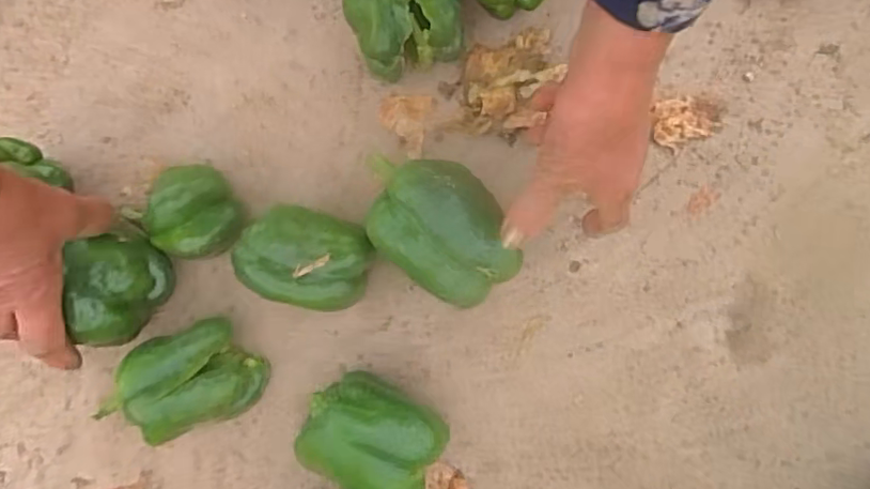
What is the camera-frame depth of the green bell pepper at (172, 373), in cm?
40.1
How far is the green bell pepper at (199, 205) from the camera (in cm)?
42.8
